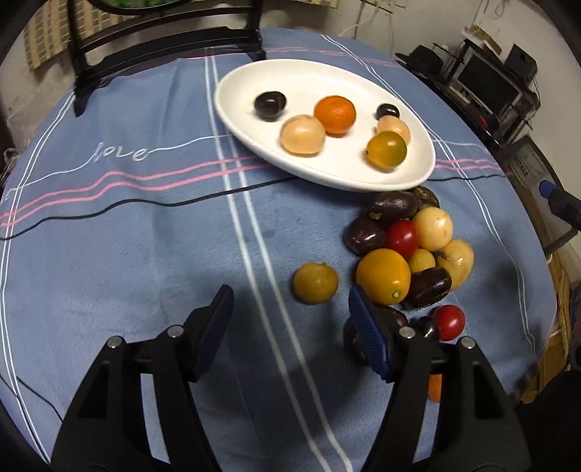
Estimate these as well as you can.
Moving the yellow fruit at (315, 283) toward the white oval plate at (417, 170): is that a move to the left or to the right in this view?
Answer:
right
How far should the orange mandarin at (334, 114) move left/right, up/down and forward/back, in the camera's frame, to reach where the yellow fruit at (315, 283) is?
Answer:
left: 2.9 cm; down: 14.6 cm; back: 6.4 cm
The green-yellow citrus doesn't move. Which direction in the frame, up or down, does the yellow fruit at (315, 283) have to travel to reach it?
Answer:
up
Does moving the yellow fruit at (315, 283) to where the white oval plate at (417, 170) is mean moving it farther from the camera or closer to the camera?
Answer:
farther
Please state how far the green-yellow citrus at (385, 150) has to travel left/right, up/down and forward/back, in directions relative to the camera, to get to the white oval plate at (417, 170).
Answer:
right: 4.2 cm; down: 1.3 cm; forward: 1.2 cm
